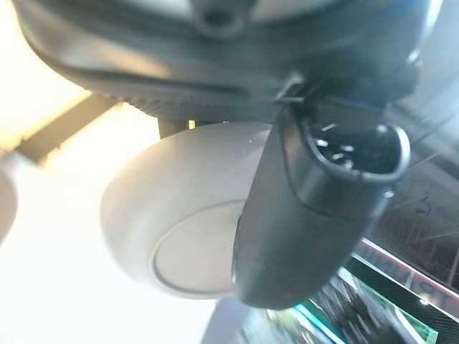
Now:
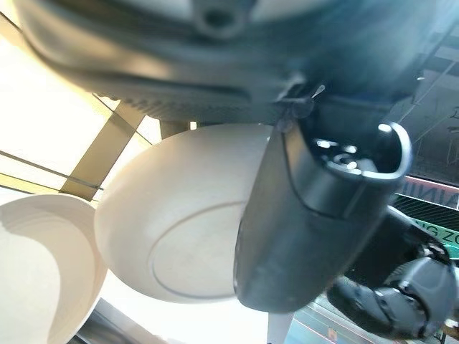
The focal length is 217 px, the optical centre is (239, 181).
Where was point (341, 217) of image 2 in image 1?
on the gripper
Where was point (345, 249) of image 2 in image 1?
on the gripper
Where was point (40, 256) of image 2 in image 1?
out of view
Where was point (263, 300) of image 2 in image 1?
on the gripper
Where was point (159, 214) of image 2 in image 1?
moved
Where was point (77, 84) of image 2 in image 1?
on the gripper
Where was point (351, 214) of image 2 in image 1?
on the gripper
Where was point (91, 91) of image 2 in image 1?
on the gripper
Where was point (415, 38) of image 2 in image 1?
on the gripper
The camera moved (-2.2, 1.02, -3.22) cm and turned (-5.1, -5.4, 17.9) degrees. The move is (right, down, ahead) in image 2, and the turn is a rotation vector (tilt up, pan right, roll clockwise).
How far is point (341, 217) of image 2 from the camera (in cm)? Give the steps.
In image 1: it moves with the camera, so can't triangulate
Estimated depth ≈ 6.1 cm
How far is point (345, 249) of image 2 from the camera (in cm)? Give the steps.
In image 1: it moves with the camera, so can't triangulate
Estimated depth ≈ 6.7 cm
